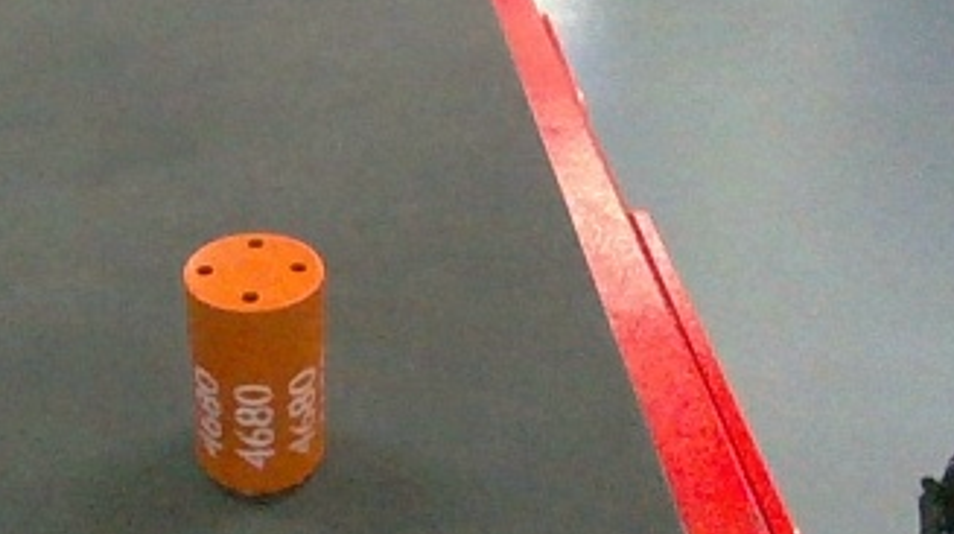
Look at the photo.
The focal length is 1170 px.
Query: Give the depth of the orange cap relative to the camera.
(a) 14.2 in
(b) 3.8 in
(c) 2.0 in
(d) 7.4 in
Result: (a) 14.2 in
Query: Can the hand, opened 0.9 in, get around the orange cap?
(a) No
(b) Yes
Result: (a) No
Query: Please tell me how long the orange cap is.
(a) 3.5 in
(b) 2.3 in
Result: (a) 3.5 in
